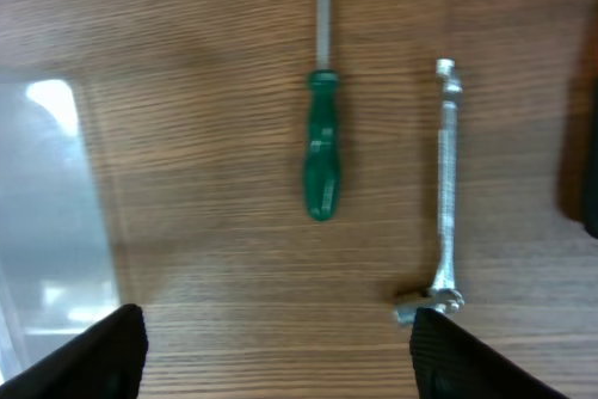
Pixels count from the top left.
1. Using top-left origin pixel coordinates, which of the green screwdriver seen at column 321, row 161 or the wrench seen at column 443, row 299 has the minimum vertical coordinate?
The green screwdriver
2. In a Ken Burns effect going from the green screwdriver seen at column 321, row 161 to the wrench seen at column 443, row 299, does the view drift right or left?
Right
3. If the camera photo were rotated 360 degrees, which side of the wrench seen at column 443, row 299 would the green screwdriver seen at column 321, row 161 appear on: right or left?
Left
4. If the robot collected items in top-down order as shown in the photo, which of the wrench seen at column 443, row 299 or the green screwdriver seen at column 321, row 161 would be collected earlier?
The green screwdriver
